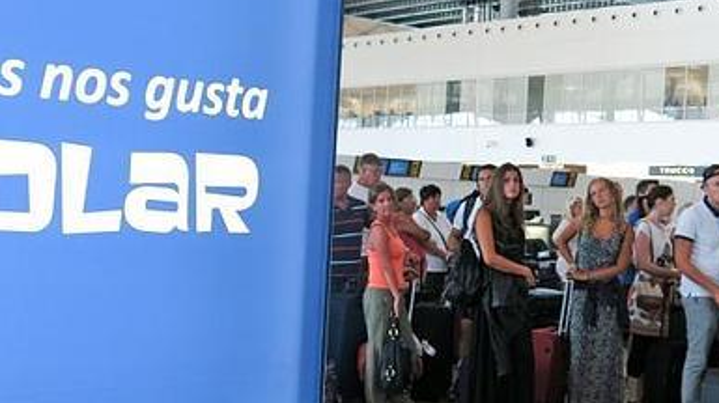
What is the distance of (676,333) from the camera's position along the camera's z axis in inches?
313

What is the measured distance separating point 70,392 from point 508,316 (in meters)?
5.53

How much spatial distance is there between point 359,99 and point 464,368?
1183 inches

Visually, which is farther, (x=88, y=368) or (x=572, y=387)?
(x=572, y=387)

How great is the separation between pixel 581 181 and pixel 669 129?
27.8 ft

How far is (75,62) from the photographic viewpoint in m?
1.18

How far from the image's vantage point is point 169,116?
49.2 inches

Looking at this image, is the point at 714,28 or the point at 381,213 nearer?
the point at 381,213

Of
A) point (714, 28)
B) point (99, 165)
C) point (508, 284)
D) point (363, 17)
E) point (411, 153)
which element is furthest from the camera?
point (363, 17)

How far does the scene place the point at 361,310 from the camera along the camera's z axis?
7422 millimetres

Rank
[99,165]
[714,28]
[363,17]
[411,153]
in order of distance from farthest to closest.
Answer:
[363,17] > [411,153] > [714,28] > [99,165]

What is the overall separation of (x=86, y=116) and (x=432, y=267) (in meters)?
7.64

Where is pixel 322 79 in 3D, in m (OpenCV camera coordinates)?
(-0.05, -0.16, 1.39)

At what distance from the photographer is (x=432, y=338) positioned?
7992mm

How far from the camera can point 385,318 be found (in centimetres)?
701

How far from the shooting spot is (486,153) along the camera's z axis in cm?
3135

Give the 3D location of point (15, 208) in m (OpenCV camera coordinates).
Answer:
(-0.37, 0.01, 1.14)

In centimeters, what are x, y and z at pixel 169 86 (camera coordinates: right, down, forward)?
(-22, -13, 125)

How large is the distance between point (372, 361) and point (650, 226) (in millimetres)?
2430

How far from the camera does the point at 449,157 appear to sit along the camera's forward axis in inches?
1284

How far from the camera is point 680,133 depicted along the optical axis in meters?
26.5

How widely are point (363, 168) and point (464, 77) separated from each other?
2400cm

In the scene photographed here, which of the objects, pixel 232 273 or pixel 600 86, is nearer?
pixel 232 273
